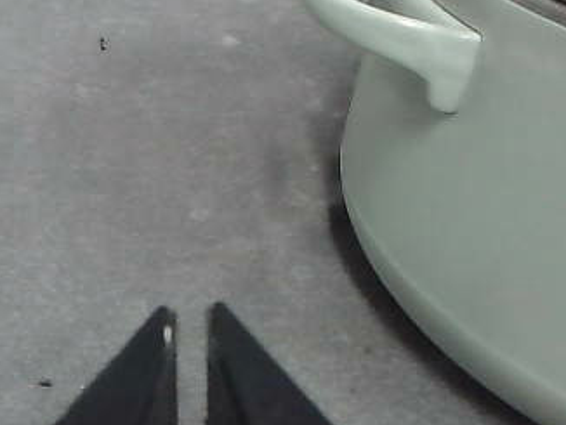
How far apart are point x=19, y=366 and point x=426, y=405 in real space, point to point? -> 0.134 metres
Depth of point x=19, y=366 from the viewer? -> 0.260 metres
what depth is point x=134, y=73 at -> 0.428 metres
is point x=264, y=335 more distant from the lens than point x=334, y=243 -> no
